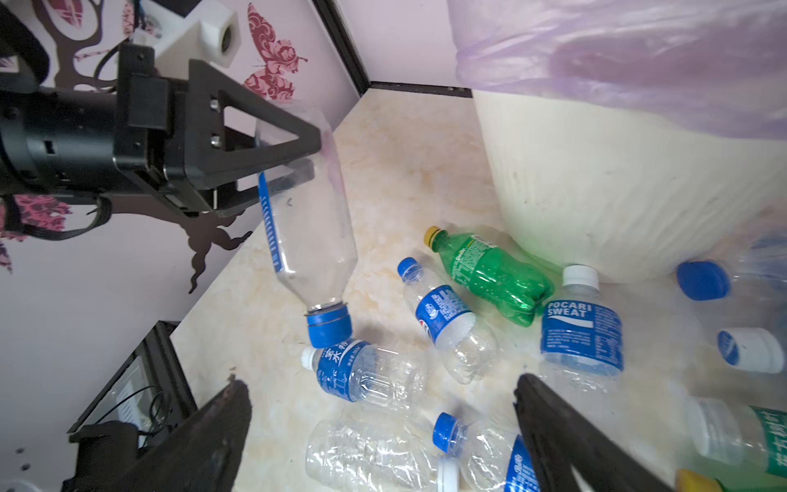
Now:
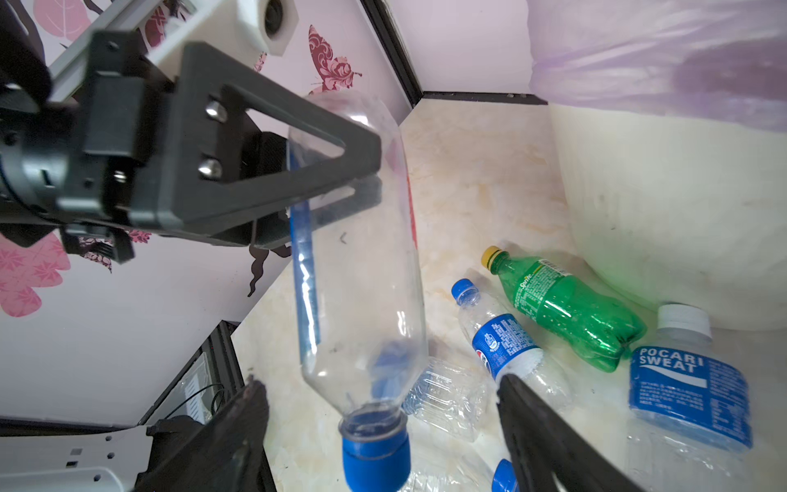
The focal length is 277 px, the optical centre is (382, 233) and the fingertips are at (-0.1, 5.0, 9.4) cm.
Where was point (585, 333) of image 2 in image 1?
[507, 295]
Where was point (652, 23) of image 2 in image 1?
[531, 19]
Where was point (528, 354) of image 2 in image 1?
[462, 319]
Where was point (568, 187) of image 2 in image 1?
[492, 168]
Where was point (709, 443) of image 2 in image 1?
[593, 369]
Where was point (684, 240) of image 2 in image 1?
[574, 208]
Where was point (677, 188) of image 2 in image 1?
[563, 162]
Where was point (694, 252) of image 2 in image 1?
[581, 218]
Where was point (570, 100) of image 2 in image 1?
[483, 85]
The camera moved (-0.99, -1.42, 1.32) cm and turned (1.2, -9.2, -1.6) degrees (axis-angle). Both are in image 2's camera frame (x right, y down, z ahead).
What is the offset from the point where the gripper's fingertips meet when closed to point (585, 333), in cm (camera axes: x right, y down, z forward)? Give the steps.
Match in image 1: (507, 295)
Lens distortion: small
With the camera's turn undone = (507, 295) rotated by (-1.2, 9.2, 1.6) degrees = (564, 312)
Shift in x = 564 - 585 = -21 px
Pixels from centre = 564 - 382 = 182 px
Depth = (focal length × move right - pixels from centre × move ahead) / shift = (277 × (-0.99) - 182 × 1.32) / (-21) = (-274.23 - 240.24) / (-21) = -514.47 / (-21) = 24.5 cm
Right of the camera ≈ 18.1 cm
Down from the camera ≈ 8.3 cm
Offset = (right, down, depth) - fingertips = (18.1, 8.3, 24.5) - (-0.1, 5.0, 9.4) = (18.2, 3.3, 15.1) cm
Would the fingertips close on that exact spot? no
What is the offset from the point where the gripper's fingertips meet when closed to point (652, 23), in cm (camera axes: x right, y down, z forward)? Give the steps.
Match in image 1: (531, 19)
Lens distortion: small
With the camera's turn undone = (531, 19) rotated by (-1.2, 9.2, 1.6) degrees = (598, 11)
Shift in x = 598 - 652 = -54 px
Pixels from centre = 598 - 382 = 216 px
Depth = (focal length × move right - pixels from centre × move ahead) / shift = (277 × (-0.99) - 216 × 1.32) / (-54) = (-274.23 - 285.12) / (-54) = -559.35 / (-54) = 10.4 cm
Right of the camera ≈ 10.2 cm
Down from the camera ≈ -7.4 cm
Offset = (right, down, depth) - fingertips = (10.2, -7.4, 10.4) - (-0.1, 5.0, 9.4) = (10.3, -12.4, 1.0) cm
Would the fingertips close on that exact spot? no
